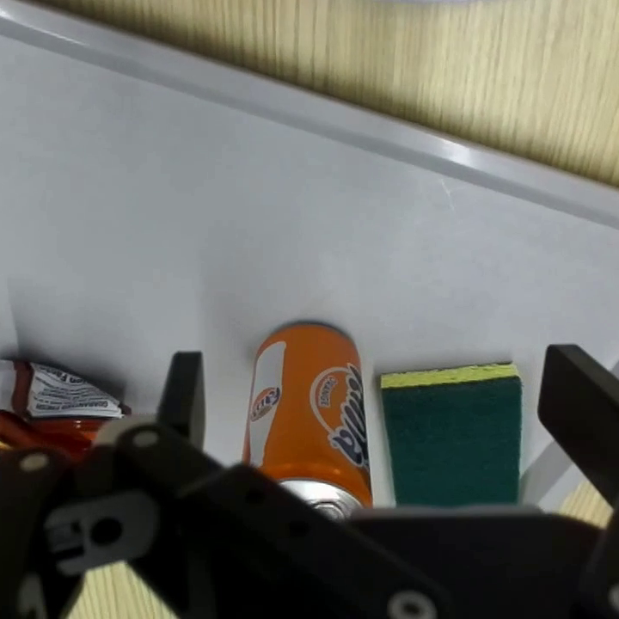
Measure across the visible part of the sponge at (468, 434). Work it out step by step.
True size ≈ 7.0 cm
Edges: (385, 438), (520, 432)
Size in the image = √((520 - 385)² + (438 - 432)²) = 135 px
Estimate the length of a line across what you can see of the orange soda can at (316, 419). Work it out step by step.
True size ≈ 5.3 cm
Edges: (246, 425), (365, 415)
Size in the image = √((365 - 246)² + (425 - 415)²) = 119 px
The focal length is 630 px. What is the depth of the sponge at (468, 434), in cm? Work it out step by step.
Depth = focal length · true size / size in the image = 630 · 7.0 / 135 = 32.7 cm
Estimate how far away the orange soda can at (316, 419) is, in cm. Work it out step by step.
Depth = focal length · true size / size in the image = 630 · 5.3 / 119 = 28.1 cm
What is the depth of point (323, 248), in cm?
29.7
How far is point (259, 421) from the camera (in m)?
0.27
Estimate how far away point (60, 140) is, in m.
0.28
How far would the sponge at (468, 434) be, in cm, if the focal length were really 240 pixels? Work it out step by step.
Depth = focal length · true size / size in the image = 240 · 7.0 / 135 = 12.4 cm
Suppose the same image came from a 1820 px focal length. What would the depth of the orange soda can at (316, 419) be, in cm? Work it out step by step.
Depth = focal length · true size / size in the image = 1820 · 5.3 / 119 = 81.1 cm
